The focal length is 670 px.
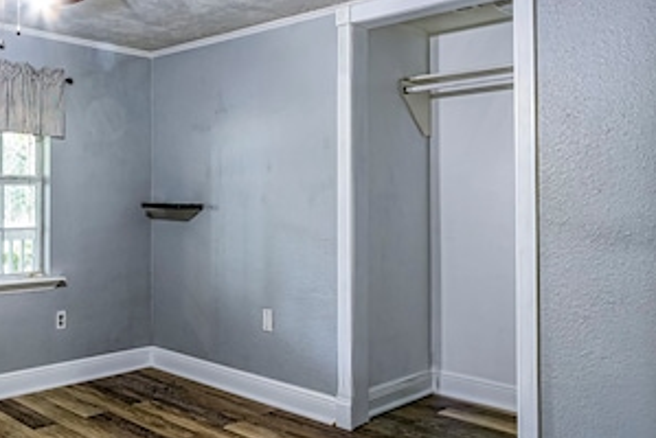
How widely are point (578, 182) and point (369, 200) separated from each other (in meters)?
1.29

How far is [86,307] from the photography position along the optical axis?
4.56m

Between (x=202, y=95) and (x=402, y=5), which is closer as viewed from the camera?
(x=402, y=5)

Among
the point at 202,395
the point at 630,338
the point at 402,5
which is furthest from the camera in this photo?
the point at 202,395

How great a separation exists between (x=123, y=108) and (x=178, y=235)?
1.04m

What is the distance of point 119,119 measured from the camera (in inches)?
188

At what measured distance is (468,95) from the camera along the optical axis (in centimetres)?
466

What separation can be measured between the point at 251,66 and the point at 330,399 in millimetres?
2149

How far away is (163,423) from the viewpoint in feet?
12.5

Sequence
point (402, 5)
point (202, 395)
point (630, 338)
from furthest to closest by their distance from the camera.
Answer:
point (202, 395)
point (402, 5)
point (630, 338)

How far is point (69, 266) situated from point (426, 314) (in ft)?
8.14

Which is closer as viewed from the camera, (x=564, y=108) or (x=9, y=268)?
(x=564, y=108)

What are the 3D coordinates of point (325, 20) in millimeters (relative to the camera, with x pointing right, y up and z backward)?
(-28, 1188, -4002)

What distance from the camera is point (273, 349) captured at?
4328 mm

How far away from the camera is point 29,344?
4.21m

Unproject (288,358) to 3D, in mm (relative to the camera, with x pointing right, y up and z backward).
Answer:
(-269, -860, -4254)

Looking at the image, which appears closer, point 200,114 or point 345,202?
point 345,202

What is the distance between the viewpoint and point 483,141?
465 cm

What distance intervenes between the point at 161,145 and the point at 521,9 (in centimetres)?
275

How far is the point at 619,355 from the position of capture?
3.12 m

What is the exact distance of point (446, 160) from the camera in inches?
188

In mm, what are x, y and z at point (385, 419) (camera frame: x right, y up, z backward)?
(303, -1183, -4202)

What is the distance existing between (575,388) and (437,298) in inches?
65.9
